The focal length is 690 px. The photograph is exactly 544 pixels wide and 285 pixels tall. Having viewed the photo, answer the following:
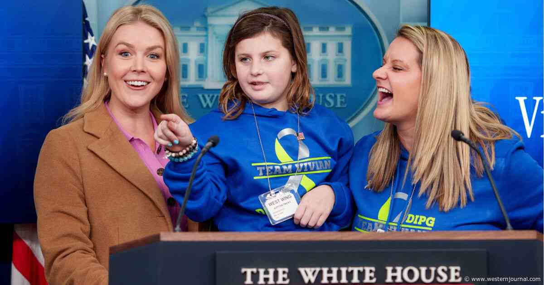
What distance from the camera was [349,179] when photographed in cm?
302

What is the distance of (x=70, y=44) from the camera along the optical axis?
3688 millimetres

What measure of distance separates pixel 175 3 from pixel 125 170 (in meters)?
1.50

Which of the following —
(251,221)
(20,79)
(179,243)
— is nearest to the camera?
(179,243)

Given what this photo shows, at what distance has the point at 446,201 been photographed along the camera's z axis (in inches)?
103

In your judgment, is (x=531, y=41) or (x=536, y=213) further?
(x=531, y=41)

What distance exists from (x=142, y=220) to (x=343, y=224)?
0.84 meters

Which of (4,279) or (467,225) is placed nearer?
(467,225)

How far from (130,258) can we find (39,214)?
3.06ft

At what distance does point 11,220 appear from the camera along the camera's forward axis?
3521 millimetres

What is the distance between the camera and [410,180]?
9.23ft

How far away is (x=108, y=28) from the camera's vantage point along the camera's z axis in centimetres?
307

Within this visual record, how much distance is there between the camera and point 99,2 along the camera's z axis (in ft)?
13.1

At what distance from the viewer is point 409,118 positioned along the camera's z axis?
285cm

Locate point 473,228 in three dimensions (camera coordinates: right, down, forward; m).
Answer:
(0.75, 0.32, 2.59)

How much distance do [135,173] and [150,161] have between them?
14 cm

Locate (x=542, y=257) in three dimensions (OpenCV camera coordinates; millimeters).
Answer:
(771, 329, 1979)

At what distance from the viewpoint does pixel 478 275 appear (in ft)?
6.18

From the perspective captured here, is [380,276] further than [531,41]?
No

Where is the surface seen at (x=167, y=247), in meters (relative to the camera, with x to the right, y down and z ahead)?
(-0.28, 0.28, 1.82)

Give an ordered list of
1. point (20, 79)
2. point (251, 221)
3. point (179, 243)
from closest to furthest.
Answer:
point (179, 243) < point (251, 221) < point (20, 79)

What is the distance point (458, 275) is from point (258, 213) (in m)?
1.09

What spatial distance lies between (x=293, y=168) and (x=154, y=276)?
1.15m
